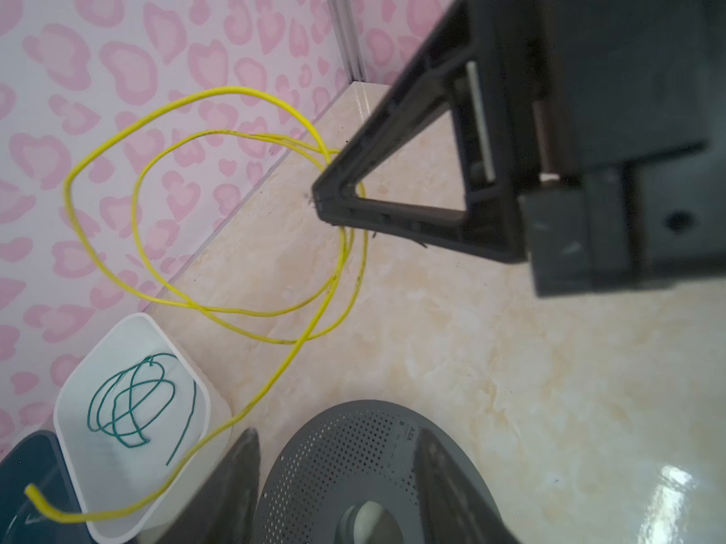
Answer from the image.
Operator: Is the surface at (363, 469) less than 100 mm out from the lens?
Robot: no
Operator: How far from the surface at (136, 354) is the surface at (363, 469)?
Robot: 389 mm
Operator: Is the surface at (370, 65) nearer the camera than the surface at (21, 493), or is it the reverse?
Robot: the surface at (21, 493)
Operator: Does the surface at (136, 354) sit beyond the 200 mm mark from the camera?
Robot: yes
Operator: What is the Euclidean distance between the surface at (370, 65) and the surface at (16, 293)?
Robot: 758 mm
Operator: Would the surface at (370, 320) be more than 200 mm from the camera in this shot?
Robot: yes
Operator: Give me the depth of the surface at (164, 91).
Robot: 440 mm
